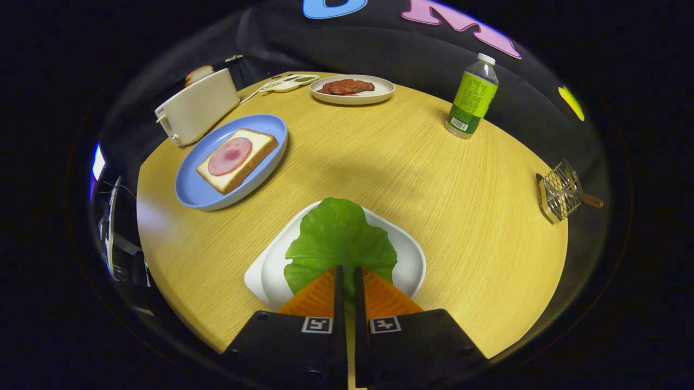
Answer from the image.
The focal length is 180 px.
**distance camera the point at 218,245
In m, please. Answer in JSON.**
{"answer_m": 0.168}

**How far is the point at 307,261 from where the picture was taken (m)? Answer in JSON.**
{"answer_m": 0.144}

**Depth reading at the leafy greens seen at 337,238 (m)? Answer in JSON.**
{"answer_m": 0.155}

